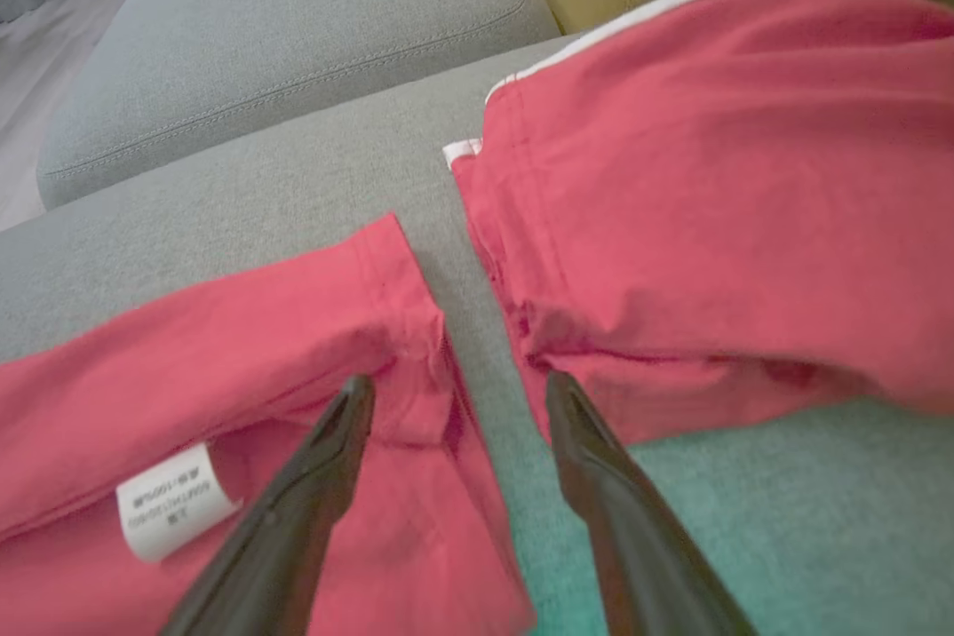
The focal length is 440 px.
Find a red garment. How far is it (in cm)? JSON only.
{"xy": [221, 366], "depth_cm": 12.2}
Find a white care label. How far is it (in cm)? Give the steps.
Location: (173, 504)
Opposite edges: (124, 532), (215, 476)
Span in the image = √((215 − 124)² + (532 − 476)²) = 107 px
True span ≈ 2.6 cm
Depth = focal length × true span / span in the image = 440 × 2.6 / 107 = 10.7 cm
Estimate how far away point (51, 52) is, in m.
1.812
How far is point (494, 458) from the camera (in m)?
0.125
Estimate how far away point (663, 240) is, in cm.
12.1
